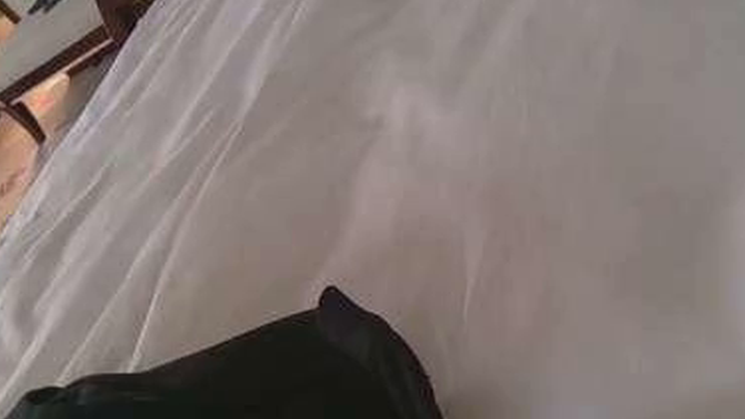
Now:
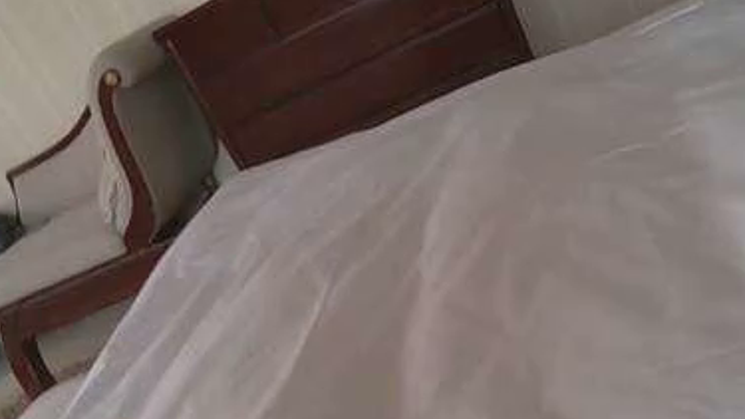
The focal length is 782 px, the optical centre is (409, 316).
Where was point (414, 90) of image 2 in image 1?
out of view
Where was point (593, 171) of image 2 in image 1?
out of view
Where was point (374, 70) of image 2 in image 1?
out of view
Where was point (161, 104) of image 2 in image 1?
out of view
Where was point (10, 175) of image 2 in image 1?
out of view
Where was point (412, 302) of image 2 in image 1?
out of view
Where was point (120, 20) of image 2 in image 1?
out of view
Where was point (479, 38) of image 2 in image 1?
out of view
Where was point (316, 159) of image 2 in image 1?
out of view
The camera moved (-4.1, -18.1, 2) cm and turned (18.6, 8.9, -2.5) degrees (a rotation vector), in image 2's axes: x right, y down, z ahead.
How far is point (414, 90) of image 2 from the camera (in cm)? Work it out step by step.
In image 1: out of view, so can't triangulate
Depth ≈ 263.5 cm
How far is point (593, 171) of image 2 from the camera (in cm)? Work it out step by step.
In image 1: out of view, so can't triangulate
Depth ≈ 74.5 cm
